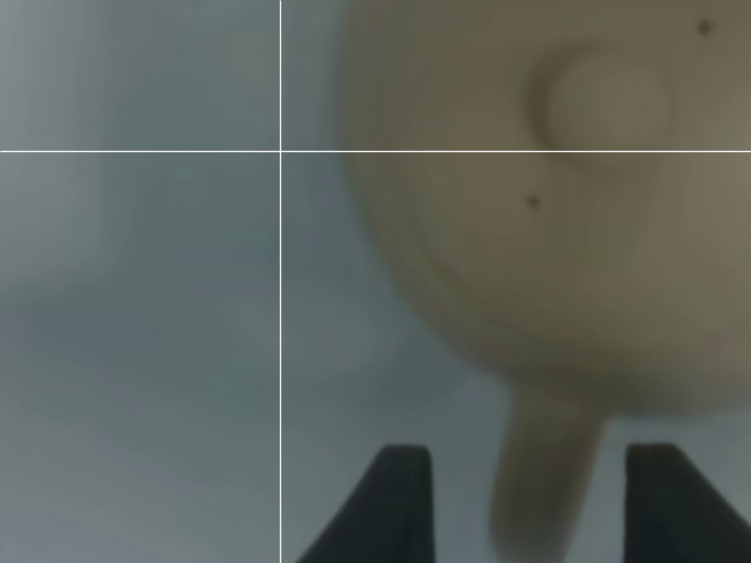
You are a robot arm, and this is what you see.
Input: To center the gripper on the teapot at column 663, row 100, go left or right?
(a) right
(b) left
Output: (a)
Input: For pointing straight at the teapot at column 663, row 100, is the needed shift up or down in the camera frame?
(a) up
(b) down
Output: (a)
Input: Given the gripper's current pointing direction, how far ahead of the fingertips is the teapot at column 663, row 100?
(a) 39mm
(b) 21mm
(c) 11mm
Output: (a)
